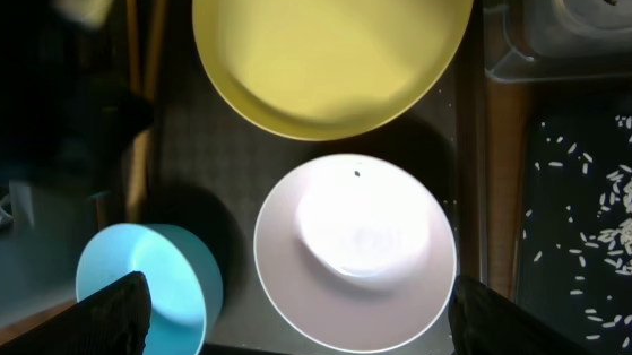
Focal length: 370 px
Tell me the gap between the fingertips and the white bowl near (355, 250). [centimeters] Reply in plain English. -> Straight-line range from the fingertips to the white bowl near (355, 250): 17.1 centimeters.
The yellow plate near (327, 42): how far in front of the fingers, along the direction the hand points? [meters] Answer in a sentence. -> Only counting the approach direction, the yellow plate near (327, 42) is forward of the fingertip plane by 0.197 meters.
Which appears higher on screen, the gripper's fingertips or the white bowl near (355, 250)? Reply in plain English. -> In the shot, the white bowl near (355, 250) appears higher than the gripper's fingertips.
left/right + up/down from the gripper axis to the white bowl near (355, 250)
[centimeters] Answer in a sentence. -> Aligning the claw with the white bowl near (355, 250) in gripper coordinates takes 4.2 centimeters right and 8.7 centimeters down.
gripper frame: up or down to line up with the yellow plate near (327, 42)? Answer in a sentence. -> To aim directly at the yellow plate near (327, 42), the end effector must shift, in its own frame, up.
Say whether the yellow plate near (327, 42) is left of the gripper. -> no
